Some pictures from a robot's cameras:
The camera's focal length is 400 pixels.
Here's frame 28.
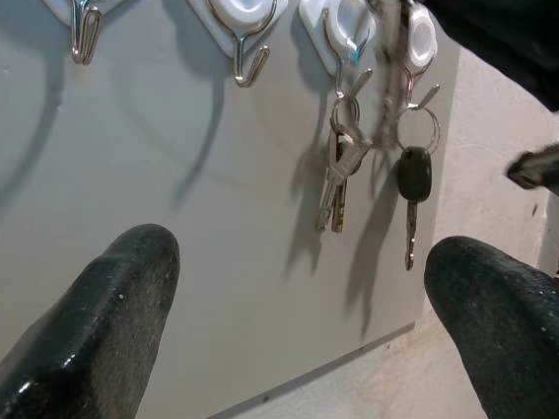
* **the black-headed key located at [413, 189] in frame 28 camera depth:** 24.6cm
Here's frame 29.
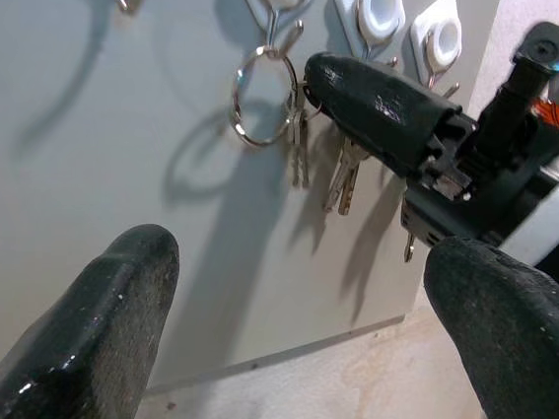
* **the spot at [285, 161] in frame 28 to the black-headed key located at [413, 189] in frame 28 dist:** 9.3cm
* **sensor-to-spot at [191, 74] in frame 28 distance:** 16.1cm
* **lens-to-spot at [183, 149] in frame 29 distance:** 16.5cm
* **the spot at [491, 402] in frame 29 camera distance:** 7.6cm
